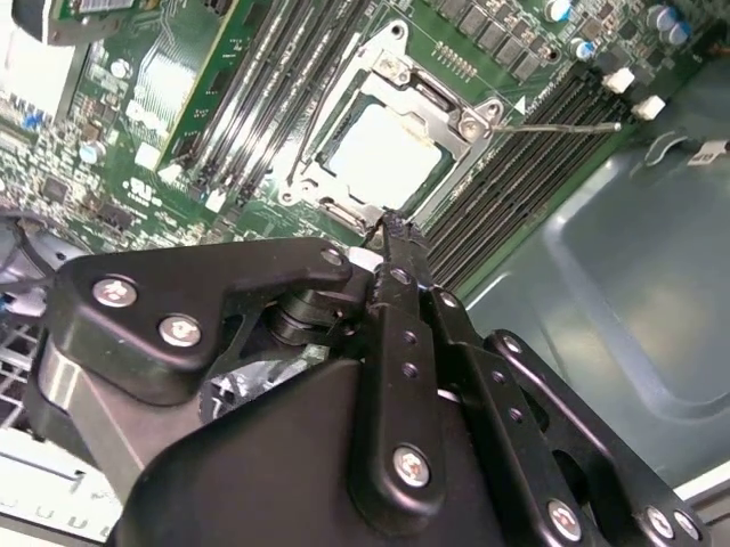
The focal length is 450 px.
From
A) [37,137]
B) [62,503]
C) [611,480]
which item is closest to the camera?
[611,480]

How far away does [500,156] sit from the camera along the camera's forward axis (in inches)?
8.69

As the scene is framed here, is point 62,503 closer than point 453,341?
No

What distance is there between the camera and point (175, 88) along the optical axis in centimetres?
20.6

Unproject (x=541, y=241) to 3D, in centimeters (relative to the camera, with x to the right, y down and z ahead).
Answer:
(9.4, -1.6, 23.9)

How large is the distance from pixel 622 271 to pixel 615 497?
4.98 inches

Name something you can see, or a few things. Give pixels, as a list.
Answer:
- thin silvery wire lever (560, 127)

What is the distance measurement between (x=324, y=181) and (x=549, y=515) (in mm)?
184

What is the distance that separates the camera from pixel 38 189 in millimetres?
234

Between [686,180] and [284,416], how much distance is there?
0.193 metres

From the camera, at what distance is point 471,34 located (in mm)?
186

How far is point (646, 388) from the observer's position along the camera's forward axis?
0.151 m

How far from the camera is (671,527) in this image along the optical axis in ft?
0.260

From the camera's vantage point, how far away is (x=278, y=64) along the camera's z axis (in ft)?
0.648

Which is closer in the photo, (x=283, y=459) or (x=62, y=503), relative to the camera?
(x=283, y=459)

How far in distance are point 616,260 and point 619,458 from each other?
12.4 cm

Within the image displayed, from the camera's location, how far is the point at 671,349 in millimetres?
152

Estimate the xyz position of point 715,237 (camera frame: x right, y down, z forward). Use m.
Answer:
(0.125, -0.012, 0.159)
